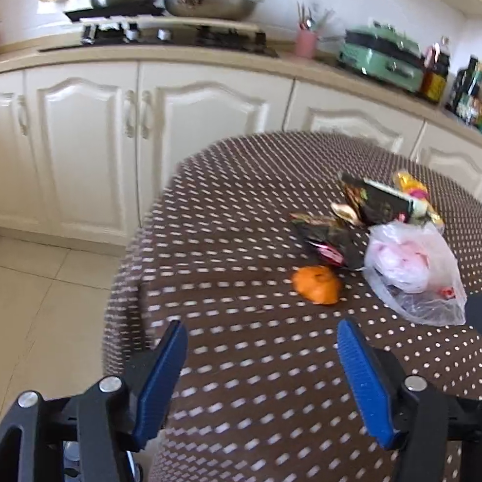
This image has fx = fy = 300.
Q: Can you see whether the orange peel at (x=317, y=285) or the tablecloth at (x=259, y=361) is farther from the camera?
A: The orange peel, by depth.
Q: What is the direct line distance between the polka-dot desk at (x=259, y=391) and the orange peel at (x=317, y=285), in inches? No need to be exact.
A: About 3 inches apart.
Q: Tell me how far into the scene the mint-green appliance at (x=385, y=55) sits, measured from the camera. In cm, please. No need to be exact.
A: The mint-green appliance at (x=385, y=55) sits about 72 centimetres away.
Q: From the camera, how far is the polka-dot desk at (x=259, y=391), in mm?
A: 150 millimetres, roughly.
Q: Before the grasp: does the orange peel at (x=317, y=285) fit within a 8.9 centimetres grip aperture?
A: yes
